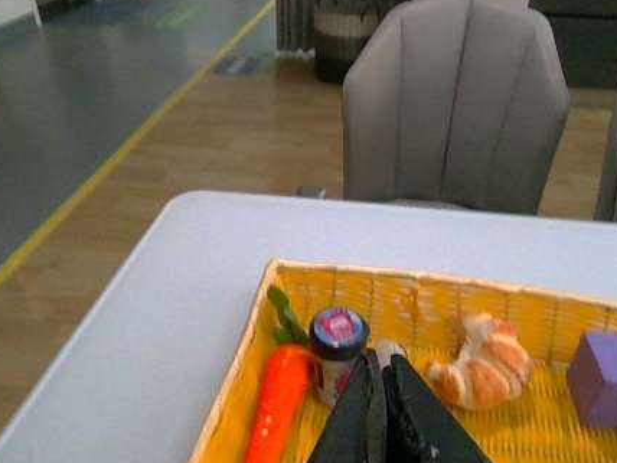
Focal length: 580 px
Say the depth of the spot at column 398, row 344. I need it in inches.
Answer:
approximately 20.6 in
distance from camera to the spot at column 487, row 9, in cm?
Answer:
approximately 101.3 cm
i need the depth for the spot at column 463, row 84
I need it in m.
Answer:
approximately 1.067 m
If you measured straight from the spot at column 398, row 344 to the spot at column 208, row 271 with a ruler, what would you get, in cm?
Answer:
approximately 28.2 cm
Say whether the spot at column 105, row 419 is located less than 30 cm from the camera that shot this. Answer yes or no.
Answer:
no
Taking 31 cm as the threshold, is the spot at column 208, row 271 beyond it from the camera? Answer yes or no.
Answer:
yes
